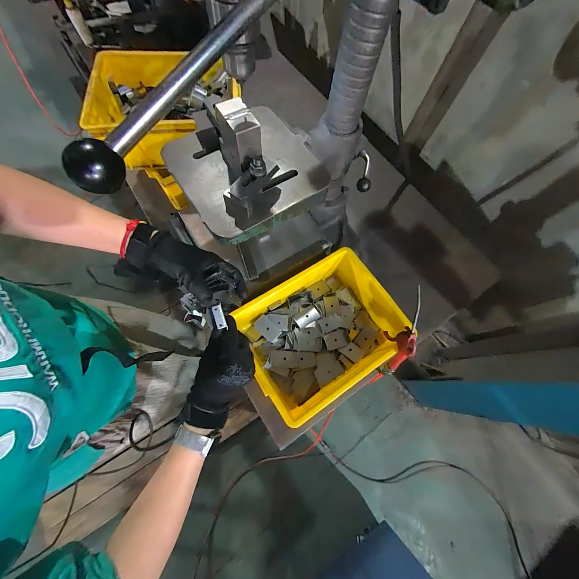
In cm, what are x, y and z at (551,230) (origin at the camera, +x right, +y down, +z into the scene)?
(88.5, -20.0, 84.4)

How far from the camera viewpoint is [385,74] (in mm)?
920

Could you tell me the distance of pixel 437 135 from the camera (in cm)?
100.2

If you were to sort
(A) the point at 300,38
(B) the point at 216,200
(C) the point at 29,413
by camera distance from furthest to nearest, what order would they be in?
(A) the point at 300,38
(B) the point at 216,200
(C) the point at 29,413

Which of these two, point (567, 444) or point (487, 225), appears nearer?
point (487, 225)

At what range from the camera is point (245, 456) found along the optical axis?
1.150 meters

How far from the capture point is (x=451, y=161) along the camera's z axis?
101.8 centimetres

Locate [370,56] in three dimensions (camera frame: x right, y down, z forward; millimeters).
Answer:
(130, -375, 402)

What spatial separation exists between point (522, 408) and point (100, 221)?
1.083 meters

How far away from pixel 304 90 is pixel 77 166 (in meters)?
1.136

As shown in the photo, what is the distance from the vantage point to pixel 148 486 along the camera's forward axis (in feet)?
1.009

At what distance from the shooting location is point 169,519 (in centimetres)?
29.2

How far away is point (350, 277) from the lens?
649 mm

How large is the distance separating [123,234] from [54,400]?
0.203 m

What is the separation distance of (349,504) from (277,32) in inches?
91.72

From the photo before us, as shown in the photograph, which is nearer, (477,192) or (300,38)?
(477,192)

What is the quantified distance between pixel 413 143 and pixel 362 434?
4.427ft

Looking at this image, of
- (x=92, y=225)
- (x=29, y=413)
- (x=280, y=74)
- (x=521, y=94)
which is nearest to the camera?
(x=29, y=413)

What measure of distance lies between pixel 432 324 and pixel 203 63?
2.312 ft

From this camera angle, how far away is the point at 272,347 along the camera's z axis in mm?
611

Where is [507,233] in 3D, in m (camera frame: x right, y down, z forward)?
(0.855, -0.219, 0.979)

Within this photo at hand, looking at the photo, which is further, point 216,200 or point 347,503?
point 347,503

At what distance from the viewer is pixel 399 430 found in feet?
3.884
